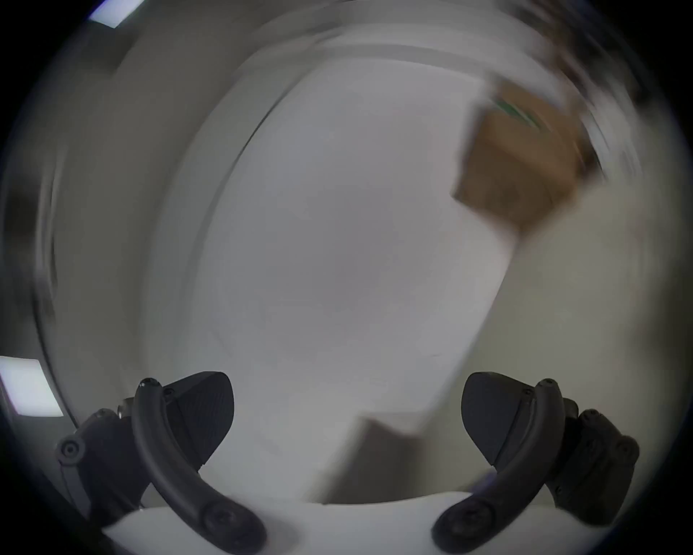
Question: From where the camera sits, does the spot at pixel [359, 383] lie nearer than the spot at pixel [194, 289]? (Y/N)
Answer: Y

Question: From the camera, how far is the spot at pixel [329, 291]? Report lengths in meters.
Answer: 1.37 metres

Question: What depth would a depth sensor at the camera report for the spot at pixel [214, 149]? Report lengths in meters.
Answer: 2.04 metres

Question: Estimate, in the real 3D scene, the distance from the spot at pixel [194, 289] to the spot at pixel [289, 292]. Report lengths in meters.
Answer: 1.56 metres

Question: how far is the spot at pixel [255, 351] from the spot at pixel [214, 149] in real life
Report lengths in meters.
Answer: 2.60 metres

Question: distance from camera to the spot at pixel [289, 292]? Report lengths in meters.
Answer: 1.49 metres

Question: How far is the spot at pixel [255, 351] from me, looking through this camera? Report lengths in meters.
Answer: 1.63 metres

